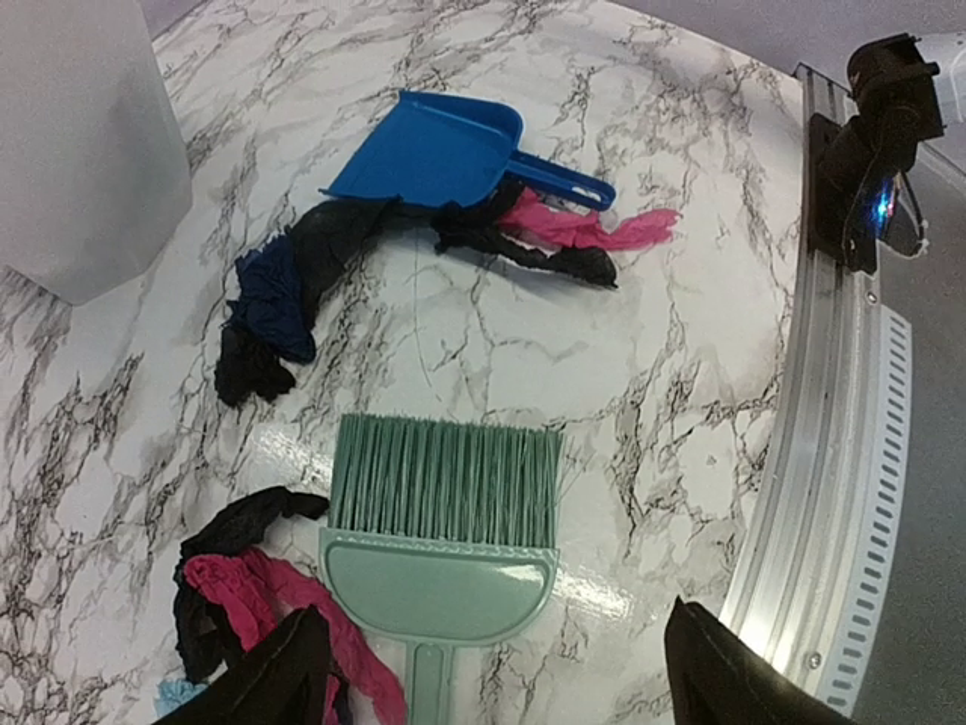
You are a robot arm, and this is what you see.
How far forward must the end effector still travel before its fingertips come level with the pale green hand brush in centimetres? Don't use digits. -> Twelve centimetres
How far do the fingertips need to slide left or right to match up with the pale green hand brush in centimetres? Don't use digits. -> Left three centimetres
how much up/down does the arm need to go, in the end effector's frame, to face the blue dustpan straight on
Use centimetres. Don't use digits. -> Up nine centimetres
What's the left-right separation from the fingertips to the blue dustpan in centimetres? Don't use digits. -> Left four centimetres
